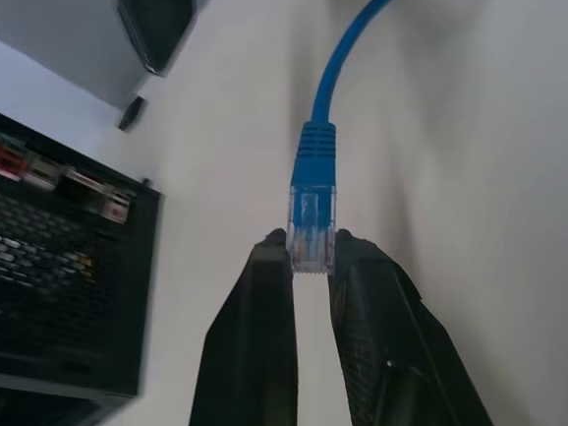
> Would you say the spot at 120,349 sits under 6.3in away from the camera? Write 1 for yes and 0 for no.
0
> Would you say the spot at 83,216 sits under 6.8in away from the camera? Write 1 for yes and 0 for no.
0
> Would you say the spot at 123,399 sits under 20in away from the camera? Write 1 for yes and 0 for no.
1
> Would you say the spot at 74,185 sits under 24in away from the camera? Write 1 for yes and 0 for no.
1
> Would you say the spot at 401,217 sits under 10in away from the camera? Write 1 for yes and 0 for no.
1
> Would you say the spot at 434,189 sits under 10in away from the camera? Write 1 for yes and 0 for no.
1
